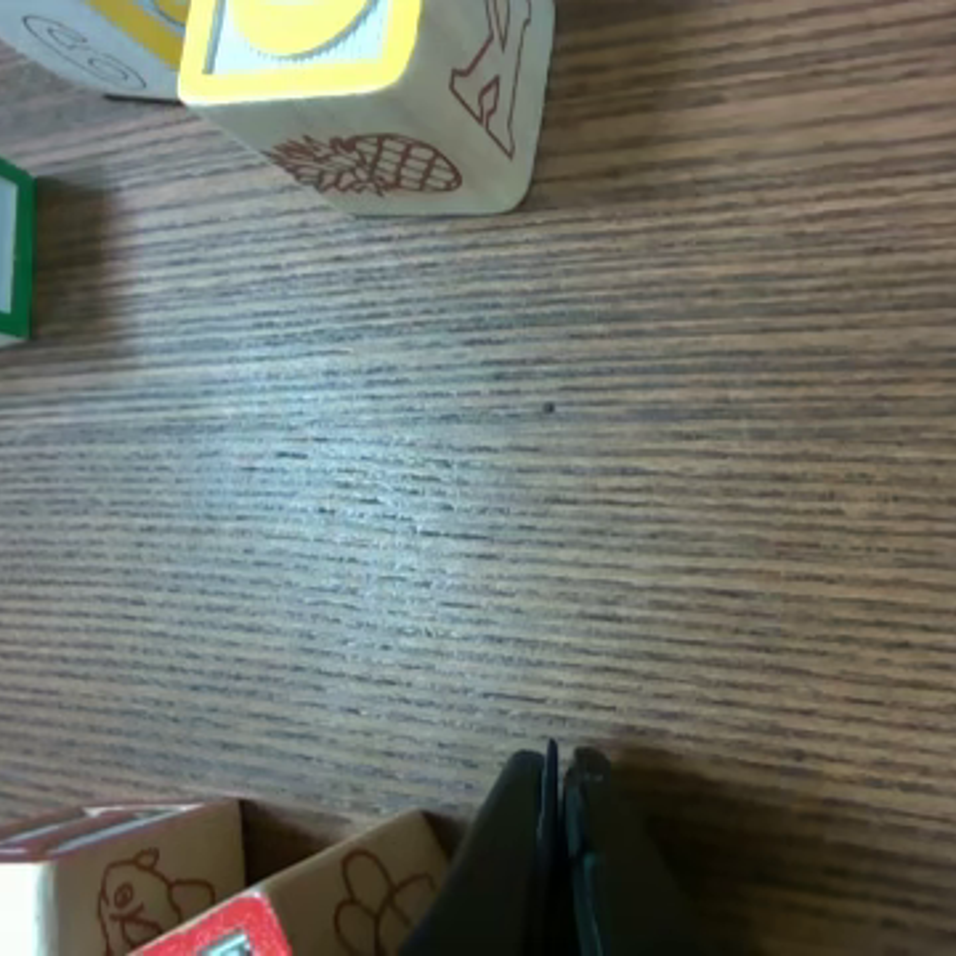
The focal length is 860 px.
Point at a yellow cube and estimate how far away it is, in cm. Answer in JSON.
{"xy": [343, 78], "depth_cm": 8.6}
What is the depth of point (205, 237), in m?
0.130
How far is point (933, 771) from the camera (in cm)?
8.8
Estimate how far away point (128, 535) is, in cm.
12.9
